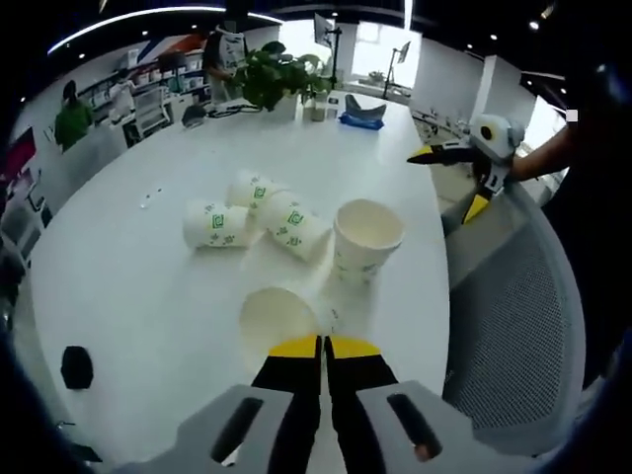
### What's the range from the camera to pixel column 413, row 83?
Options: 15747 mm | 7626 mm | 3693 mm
3693 mm

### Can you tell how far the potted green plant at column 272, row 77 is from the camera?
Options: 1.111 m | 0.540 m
0.540 m

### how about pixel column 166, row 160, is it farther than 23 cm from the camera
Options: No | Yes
Yes

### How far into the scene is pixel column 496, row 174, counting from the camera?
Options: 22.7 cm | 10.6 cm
22.7 cm

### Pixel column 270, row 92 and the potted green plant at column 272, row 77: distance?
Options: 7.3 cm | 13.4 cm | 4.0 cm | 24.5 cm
7.3 cm

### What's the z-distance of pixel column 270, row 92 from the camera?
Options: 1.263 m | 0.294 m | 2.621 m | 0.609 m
0.609 m

